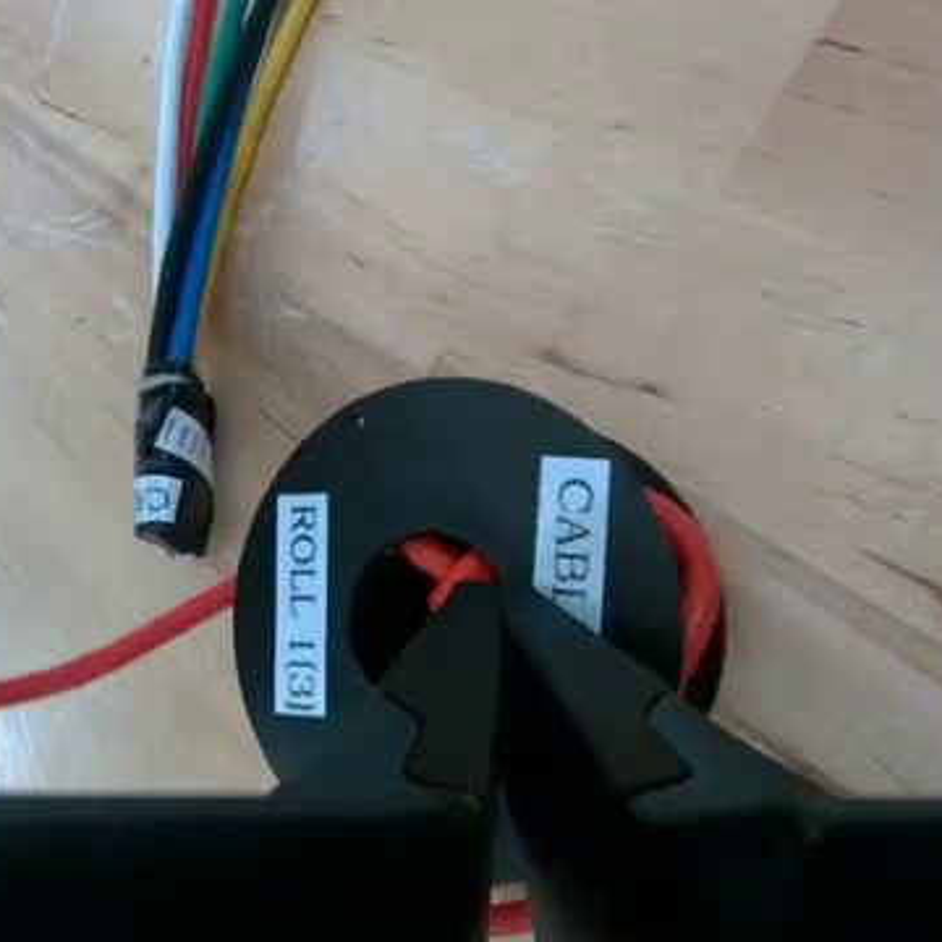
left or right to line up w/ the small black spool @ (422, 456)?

left

